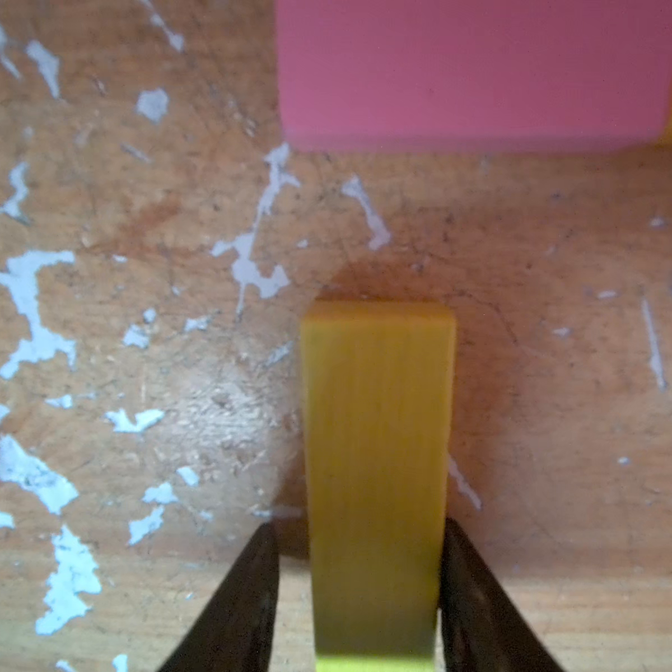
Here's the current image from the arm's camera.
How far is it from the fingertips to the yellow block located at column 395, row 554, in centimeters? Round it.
2 cm.
